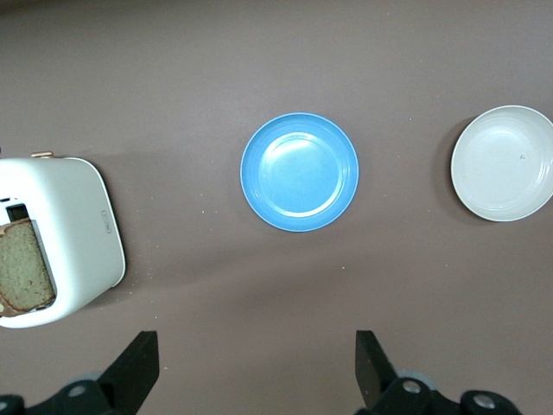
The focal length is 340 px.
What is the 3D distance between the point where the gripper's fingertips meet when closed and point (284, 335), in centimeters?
48.6

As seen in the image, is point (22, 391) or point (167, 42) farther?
point (22, 391)

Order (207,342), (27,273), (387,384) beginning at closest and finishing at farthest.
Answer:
(387,384) < (27,273) < (207,342)

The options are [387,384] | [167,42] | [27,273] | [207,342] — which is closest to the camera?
[387,384]

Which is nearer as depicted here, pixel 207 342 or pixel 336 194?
pixel 336 194

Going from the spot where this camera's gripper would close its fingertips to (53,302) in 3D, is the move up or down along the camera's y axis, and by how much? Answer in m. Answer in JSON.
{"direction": "down", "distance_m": 0.058}

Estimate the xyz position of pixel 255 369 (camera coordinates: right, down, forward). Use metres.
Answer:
(-0.045, 0.297, 0.626)

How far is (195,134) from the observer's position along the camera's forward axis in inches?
22.43

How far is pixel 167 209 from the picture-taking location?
584mm

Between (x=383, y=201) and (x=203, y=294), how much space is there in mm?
363

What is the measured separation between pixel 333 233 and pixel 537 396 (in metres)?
0.52

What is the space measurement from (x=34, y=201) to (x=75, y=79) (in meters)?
0.25

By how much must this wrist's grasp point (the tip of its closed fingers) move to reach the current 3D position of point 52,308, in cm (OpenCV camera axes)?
(-28.9, 6.6, 27.3)

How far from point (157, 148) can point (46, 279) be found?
0.26m

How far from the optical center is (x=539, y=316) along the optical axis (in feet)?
2.06

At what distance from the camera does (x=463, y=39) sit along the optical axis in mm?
563

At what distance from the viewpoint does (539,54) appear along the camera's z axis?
56.9 cm

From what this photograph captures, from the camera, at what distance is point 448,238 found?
1.985 feet

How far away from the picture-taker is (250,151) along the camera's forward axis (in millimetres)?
558

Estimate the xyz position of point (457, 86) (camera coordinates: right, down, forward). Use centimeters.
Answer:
(30.7, -21.5, 57.2)

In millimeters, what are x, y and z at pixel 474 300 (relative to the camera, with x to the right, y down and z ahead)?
(366, 167, 621)

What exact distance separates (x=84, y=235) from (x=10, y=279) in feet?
0.33

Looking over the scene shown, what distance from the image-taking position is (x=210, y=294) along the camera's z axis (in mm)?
605

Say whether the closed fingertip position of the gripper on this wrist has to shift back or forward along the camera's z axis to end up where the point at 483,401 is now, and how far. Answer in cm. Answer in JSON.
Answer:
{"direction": "back", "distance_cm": 7.0}

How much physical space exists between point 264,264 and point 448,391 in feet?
1.43

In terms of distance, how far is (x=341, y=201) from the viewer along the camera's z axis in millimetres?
575

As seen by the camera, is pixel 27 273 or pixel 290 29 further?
pixel 290 29
